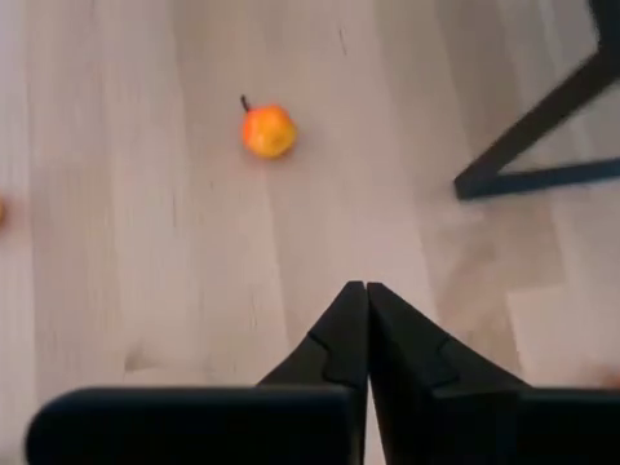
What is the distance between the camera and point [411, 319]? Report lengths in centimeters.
From the viewpoint of this photo, point [411, 319] is 8.1 cm away.
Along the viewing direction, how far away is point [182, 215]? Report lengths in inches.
Relative to the camera, point [182, 215] sits at a depth of 10.3 in.
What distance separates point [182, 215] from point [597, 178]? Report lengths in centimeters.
The distance separating point [182, 215] and point [597, 178] is roughly 28.3 cm.
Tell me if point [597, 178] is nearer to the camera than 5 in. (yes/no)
No.
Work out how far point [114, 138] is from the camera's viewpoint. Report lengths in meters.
From the lens, point [114, 138] is about 0.268 m away.
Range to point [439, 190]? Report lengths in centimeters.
Looking through the camera, point [439, 190] is about 27.7 cm away.
